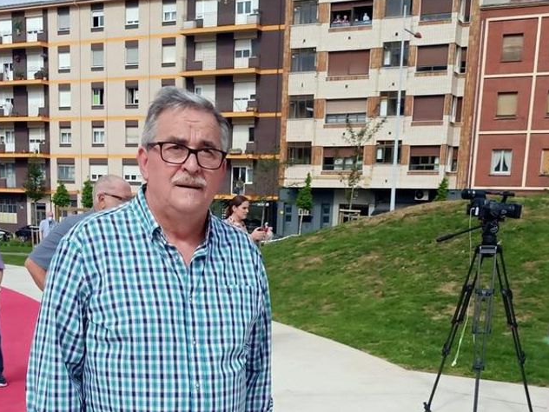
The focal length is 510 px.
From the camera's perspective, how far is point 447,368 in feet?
18.8

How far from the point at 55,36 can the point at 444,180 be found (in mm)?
25291

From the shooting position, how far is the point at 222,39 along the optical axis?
29767 millimetres

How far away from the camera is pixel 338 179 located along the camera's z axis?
1104 inches

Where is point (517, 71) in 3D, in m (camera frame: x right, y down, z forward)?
(11.93, -6.63, 26.02)

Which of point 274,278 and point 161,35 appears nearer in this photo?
point 274,278

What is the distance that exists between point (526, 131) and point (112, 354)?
2798cm

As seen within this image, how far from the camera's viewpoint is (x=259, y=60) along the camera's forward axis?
96.0 feet

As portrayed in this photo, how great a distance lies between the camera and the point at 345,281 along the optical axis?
34.5ft

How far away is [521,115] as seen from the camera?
1025 inches

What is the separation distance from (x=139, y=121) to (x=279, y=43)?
944 centimetres

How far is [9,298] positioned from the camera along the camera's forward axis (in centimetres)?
962

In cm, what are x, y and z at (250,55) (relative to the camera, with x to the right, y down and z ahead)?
(-144, -872, 2959)

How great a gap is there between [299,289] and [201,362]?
915 centimetres

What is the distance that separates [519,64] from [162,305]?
93.0 feet

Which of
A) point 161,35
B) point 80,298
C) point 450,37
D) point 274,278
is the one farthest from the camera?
point 161,35

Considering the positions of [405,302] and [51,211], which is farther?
[51,211]

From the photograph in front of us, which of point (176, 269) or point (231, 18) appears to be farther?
point (231, 18)

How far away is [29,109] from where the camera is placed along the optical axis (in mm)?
33482

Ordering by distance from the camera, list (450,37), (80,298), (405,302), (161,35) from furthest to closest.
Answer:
1. (161,35)
2. (450,37)
3. (405,302)
4. (80,298)

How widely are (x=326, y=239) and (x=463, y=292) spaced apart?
1026 centimetres

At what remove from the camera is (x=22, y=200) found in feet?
112

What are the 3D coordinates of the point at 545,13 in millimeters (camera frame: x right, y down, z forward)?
(13003, -9261, 25427)
